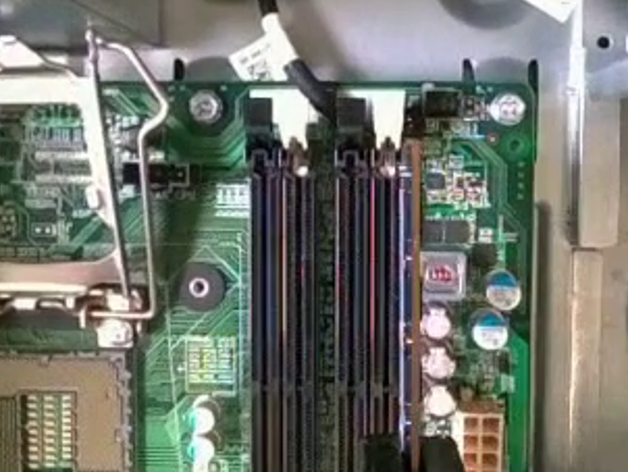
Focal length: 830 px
Checking: how far is pixel x=227, y=98 from my camera right now?
[A] 81 millimeters [B] 52 millimeters [C] 197 millimeters [D] 126 millimeters
C
Give me the depth of the empty CPU socket at x=30, y=429.
[A] 208 millimeters [B] 113 millimeters [C] 706 millimeters [D] 383 millimeters
A
Which sits further from the lens, pixel x=57, y=69 or pixel x=246, y=437?
[A] pixel x=57, y=69 [B] pixel x=246, y=437
B
I want to know how far pixel x=50, y=294 is from the camera.
[A] 335 millimeters [B] 565 millimeters [C] 118 millimeters [D] 199 millimeters
D
